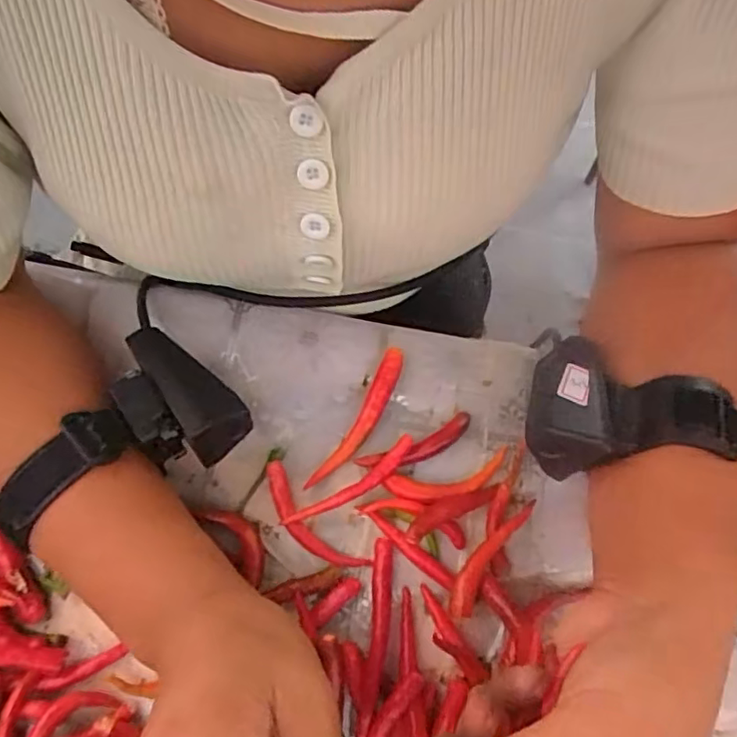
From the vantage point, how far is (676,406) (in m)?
0.27

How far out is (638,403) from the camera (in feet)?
0.92

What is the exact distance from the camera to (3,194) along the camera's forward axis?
25.1 centimetres

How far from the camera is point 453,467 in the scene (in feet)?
1.07

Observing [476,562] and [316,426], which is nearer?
[476,562]

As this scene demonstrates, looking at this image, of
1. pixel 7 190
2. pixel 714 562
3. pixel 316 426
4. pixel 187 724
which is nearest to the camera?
pixel 187 724

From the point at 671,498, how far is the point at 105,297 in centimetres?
30.8

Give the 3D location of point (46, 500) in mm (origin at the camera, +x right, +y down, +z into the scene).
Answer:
(-135, 55, 251)

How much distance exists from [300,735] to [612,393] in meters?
0.19

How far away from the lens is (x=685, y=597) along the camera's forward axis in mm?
217

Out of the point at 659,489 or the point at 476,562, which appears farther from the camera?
the point at 476,562

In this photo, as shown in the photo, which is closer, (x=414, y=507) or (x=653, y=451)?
(x=653, y=451)

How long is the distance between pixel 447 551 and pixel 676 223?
219mm

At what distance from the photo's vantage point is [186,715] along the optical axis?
0.19m

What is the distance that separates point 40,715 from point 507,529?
23.2cm

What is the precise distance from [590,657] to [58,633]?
24.5 centimetres

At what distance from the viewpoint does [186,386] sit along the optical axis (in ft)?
0.90

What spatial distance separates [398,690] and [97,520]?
15.5 cm

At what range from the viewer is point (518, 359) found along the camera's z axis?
34.6cm

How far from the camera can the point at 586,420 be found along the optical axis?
0.863 ft

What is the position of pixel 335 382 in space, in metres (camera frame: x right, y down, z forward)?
(-0.019, 0.008, 0.336)

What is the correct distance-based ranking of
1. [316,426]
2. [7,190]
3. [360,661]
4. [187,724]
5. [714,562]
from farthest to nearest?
[316,426] → [360,661] → [7,190] → [714,562] → [187,724]

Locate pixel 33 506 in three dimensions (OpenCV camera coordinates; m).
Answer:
(-0.140, 0.058, 0.251)
